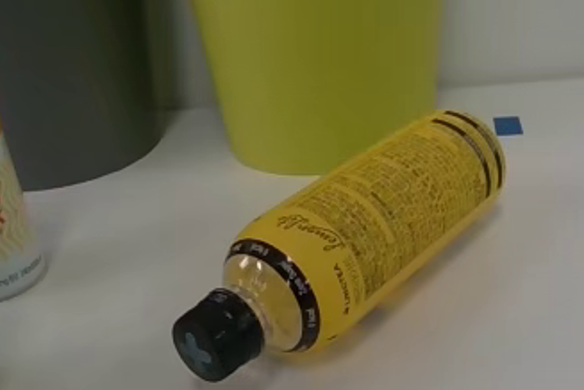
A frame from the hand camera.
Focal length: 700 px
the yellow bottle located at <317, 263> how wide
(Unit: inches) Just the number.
2.3
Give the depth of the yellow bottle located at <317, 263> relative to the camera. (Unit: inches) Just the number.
11.1
